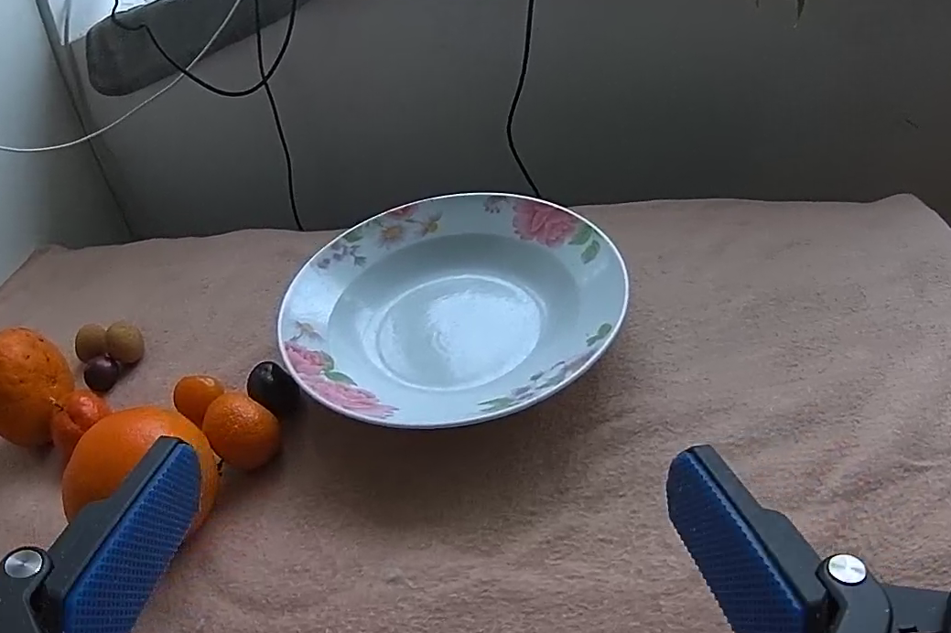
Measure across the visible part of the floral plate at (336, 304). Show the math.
Actual size ≈ 17.4 cm
Edges: (277, 340), (628, 282)
Apparent size = √((628 - 277)² + (340 - 282)²) = 356 px
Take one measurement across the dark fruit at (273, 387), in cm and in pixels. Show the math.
Actual size ≈ 2.9 cm
Edges: (251, 371), (299, 405)
Apparent size = √((299 - 251)² + (405 - 371)²) = 59 px
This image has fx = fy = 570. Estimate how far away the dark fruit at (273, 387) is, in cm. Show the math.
Depth = focal length × actual size / apparent size = 570 × 2.9 / 59 = 28.0 cm
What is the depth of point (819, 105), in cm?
42.0
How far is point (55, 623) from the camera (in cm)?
5.5
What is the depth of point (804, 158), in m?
0.455
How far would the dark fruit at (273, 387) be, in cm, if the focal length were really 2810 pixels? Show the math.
Depth = focal length × actual size / apparent size = 2810 × 2.9 / 59 = 138.1 cm
